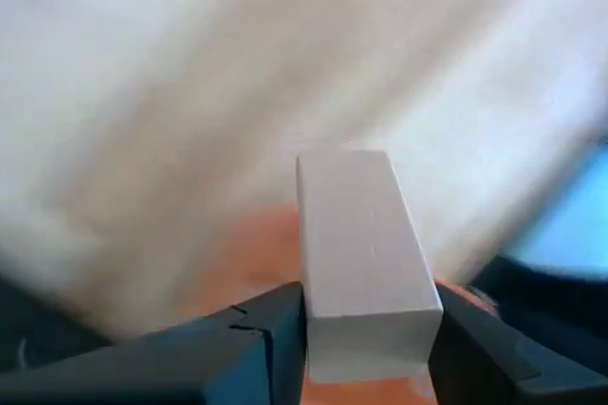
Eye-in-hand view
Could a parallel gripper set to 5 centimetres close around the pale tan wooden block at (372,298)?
yep
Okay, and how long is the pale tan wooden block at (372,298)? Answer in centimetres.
approximately 6.5 centimetres
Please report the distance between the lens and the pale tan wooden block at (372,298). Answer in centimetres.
approximately 8.8 centimetres
